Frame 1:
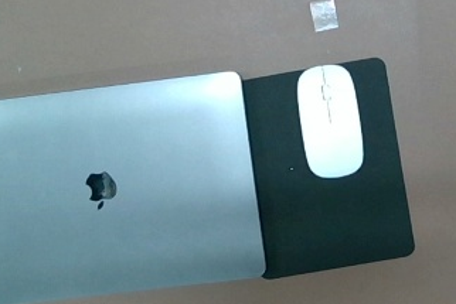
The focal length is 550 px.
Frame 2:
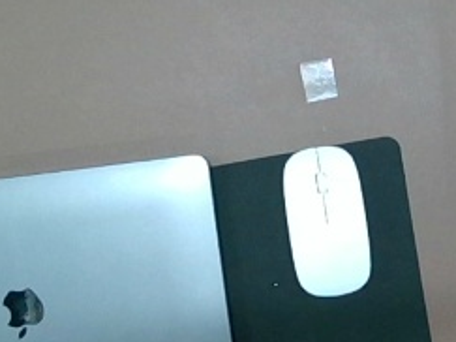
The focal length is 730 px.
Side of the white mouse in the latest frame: right.
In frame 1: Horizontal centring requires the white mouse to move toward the left.
